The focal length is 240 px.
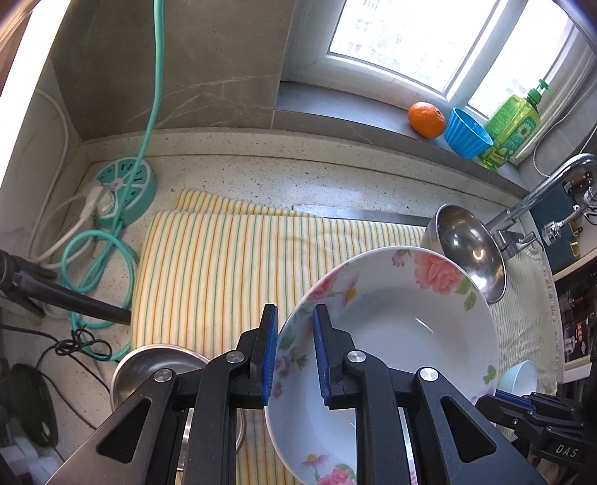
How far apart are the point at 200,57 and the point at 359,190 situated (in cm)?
31.6

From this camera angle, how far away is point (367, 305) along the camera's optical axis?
14.7 cm

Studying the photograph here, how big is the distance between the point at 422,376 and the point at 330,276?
7.6 centimetres

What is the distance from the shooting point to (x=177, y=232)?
24.6 cm

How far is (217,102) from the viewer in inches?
11.13

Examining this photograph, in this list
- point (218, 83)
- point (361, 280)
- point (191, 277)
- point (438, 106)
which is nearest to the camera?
point (361, 280)

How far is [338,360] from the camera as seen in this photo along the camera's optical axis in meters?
0.08

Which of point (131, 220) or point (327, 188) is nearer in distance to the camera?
point (131, 220)

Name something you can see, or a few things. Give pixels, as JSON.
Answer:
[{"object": "green bottle", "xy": [513, 127]}]

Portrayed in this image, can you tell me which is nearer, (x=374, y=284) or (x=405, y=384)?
(x=405, y=384)

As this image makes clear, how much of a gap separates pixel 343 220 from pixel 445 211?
5.49 inches

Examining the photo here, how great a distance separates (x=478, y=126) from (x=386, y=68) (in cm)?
24.6

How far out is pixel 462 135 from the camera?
0.35 m

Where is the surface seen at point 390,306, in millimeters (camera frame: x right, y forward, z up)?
(64, 152, -44)

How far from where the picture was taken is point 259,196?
334 mm

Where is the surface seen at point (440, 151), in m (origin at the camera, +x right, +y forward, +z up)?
(0.276, 0.379, 0.179)

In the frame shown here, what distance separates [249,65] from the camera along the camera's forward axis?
238 mm

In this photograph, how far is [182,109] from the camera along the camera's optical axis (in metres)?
0.28
